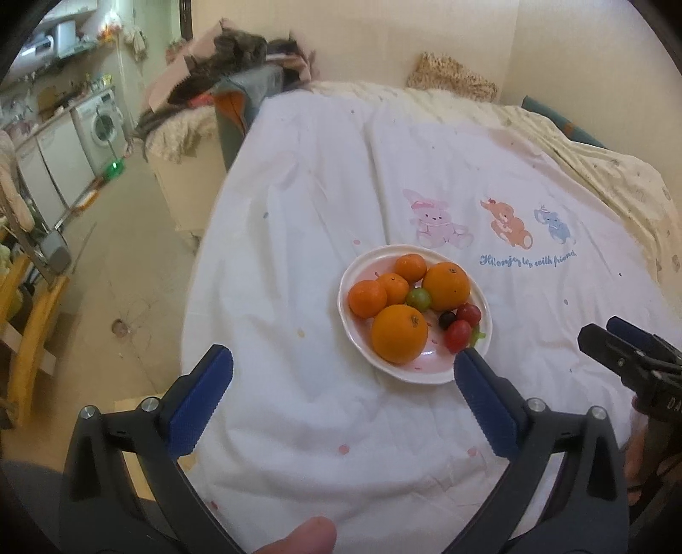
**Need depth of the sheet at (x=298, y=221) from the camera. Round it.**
38 cm

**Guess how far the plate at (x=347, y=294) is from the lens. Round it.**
29 cm

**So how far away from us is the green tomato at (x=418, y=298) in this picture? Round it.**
30 cm

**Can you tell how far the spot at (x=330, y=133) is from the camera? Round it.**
58 cm

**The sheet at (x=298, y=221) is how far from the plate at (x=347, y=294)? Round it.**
15 cm

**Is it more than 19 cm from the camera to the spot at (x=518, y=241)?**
yes

